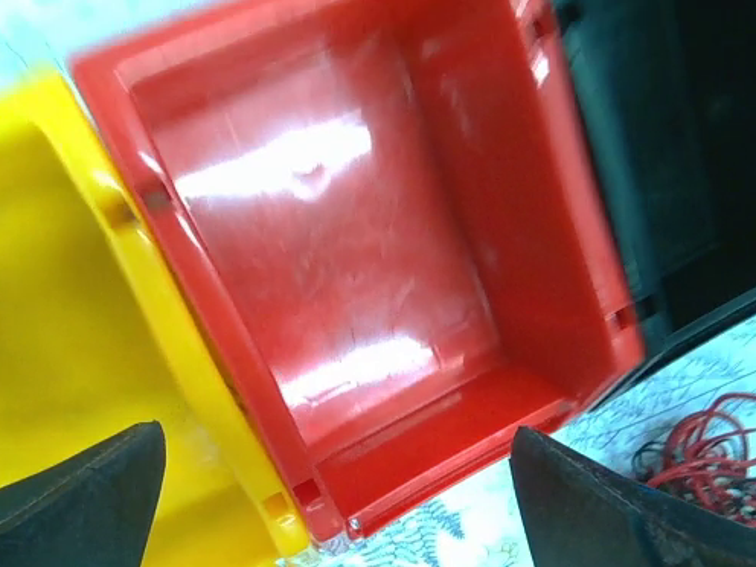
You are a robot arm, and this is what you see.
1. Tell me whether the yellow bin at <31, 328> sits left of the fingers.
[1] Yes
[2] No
1
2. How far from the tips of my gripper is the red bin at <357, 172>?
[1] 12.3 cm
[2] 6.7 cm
1
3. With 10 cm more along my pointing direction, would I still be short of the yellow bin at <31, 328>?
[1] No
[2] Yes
1
